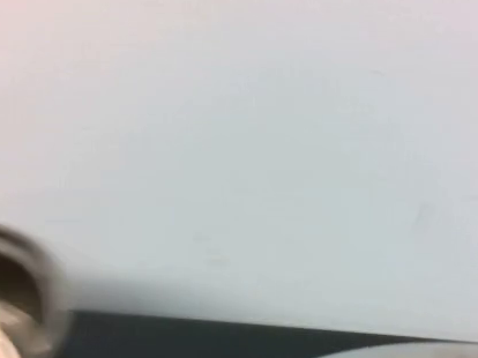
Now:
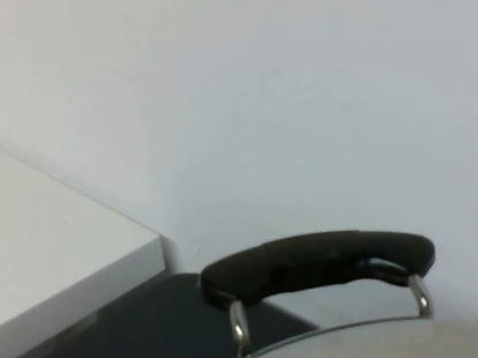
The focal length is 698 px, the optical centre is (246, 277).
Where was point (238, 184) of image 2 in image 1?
out of view
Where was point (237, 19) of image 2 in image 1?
out of view
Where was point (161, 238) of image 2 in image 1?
out of view
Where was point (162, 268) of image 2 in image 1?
out of view
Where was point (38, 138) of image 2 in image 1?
out of view
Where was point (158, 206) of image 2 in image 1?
out of view
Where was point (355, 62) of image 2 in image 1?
out of view
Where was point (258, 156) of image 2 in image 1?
out of view
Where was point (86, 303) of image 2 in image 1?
out of view
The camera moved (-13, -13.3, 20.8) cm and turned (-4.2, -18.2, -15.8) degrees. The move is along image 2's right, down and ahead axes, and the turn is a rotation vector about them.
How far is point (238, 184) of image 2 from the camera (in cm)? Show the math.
Match in image 1: out of view, so can't triangulate
Depth by eye: about 47.5 cm
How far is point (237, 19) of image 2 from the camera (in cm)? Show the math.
Match in image 1: out of view, so can't triangulate
Depth by eye: about 41.0 cm
